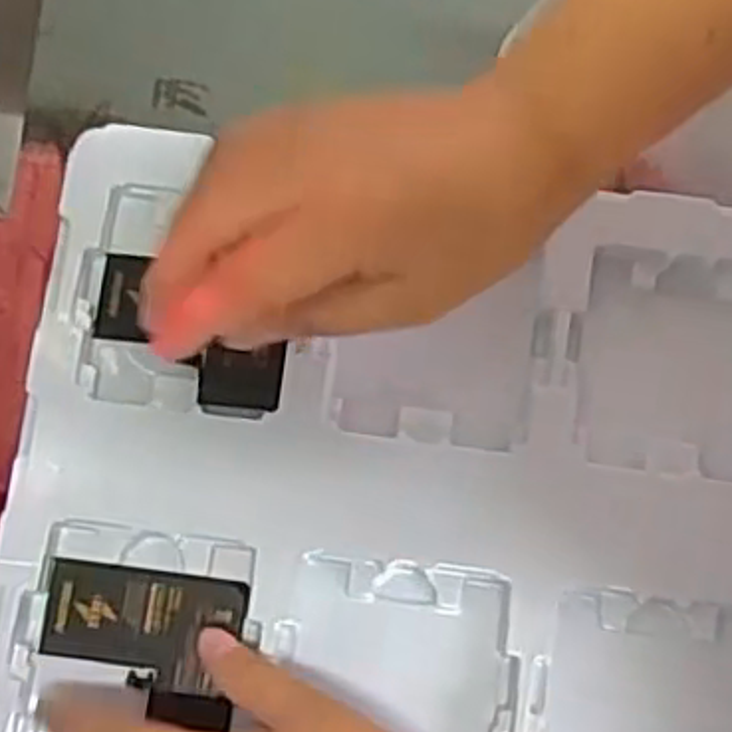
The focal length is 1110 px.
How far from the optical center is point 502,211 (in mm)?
326

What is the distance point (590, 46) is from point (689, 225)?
0.521 ft

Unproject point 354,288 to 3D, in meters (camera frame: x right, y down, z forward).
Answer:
(-0.004, -0.023, 0.334)

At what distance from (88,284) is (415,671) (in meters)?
0.204

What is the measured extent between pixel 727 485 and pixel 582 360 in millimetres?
76

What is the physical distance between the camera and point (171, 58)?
1.079 meters

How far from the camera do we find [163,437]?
0.436 m

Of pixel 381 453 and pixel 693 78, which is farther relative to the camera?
pixel 381 453

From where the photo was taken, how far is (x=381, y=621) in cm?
43.1

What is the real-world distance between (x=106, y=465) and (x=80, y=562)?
0.129ft

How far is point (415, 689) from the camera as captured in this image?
42.4 cm

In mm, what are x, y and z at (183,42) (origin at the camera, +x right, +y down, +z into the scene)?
(-174, -308, 1081)

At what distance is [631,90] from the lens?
1.040ft

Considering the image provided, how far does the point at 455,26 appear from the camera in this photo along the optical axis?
3.539 ft

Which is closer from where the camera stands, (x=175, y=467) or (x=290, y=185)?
(x=290, y=185)

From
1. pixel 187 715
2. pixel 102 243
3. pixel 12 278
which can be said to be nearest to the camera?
pixel 187 715

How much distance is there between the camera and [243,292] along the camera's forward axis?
0.331 meters

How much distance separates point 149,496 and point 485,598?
138 mm

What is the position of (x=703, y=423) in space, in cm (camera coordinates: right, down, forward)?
(13.6, 2.3, 44.6)

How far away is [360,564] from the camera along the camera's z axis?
431mm

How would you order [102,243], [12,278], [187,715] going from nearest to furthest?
[187,715]
[102,243]
[12,278]

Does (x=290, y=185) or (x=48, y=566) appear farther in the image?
(x=48, y=566)

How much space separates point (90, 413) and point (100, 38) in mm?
734
